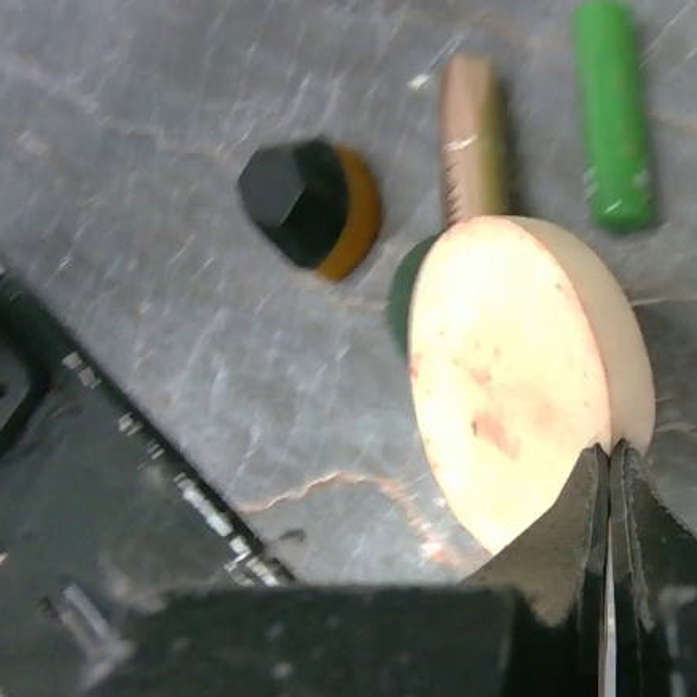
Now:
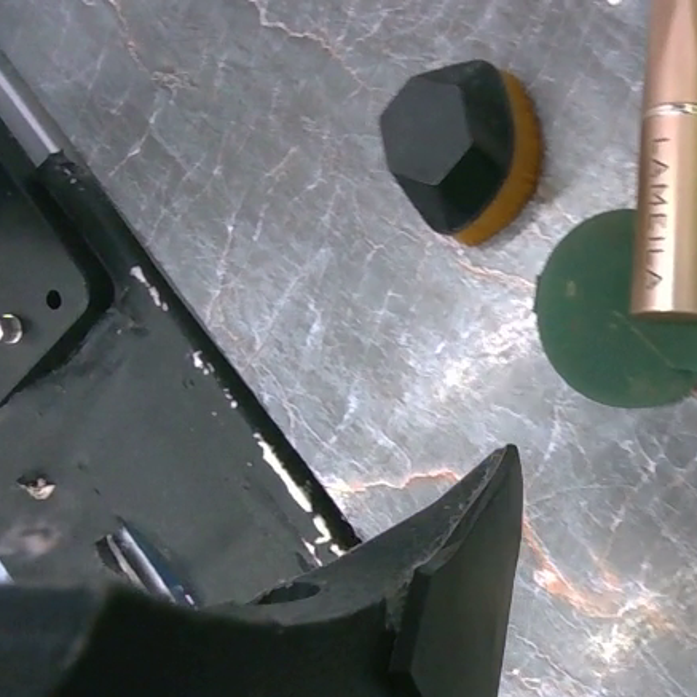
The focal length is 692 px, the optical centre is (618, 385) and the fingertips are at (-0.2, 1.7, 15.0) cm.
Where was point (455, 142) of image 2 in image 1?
[291, 189]
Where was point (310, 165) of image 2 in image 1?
[205, 246]
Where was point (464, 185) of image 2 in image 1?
[312, 228]
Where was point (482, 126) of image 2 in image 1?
[314, 178]
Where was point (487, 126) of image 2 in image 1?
[319, 179]
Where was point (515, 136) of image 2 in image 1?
[349, 188]
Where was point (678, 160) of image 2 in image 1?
[464, 179]
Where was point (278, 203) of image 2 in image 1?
[182, 281]
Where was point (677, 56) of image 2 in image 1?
[454, 107]
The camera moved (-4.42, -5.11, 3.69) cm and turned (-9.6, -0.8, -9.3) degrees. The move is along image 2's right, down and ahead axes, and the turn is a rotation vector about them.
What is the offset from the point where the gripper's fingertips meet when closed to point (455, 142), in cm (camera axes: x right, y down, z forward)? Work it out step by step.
In image 1: (291, 189)
Lens distortion: small
With the camera's turn undone = (291, 189) rotated by (9.6, 0.8, 9.3) degrees = (328, 4)
Parallax in y = 4 - 142 = -138 px
Pixels from centre = 4 - 385 = -381 px
Depth = (focal length * move down - pixels from centre * move ahead) / parallax = (692 * (-5.11) - (-381) * 3.69) / (-138) = (-3536.12 - (-1405.89)) / (-138) = -2130.23 / (-138) = 15.4 cm
Right of the camera = (x - centre x) * depth / focal length = (455 - 618) * 15.4 / 692 = -3.6 cm
Down from the camera = (y - centre y) * depth / focal length = (142 - 385) * 15.4 / 692 = -5.4 cm
From the fingertips = (right, down, depth) - fingertips = (-3.6, -5.4, 15.4) - (-0.2, 1.7, 15.0) = (-3.4, -7.1, 0.4) cm
Between the fingers? no
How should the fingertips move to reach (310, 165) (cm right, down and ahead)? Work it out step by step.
In image 1: (205, 246)
Lens distortion: small
With the camera's turn undone = (205, 246) rotated by (9.6, 0.8, 9.3) degrees = (233, 53)
Parallax in y = 53 - 165 = -112 px
Pixels from centre = 53 - 385 = -332 px
Depth = (focal length * move down - pixels from centre * move ahead) / parallax = (692 * (-5.11) - (-332) * 3.69) / (-112) = (-3536.12 - (-1225.08)) / (-112) = -2311.04 / (-112) = 20.6 cm
Right of the camera = (x - centre x) * depth / focal length = (310 - 618) * 20.6 / 692 = -9.2 cm
Down from the camera = (y - centre y) * depth / focal length = (165 - 385) * 20.6 / 692 = -6.5 cm
From the fingertips = (right, down, depth) - fingertips = (-9.2, -6.5, 20.6) - (-0.2, 1.7, 15.0) = (-9.0, -8.2, 5.6) cm
Between the fingers? no
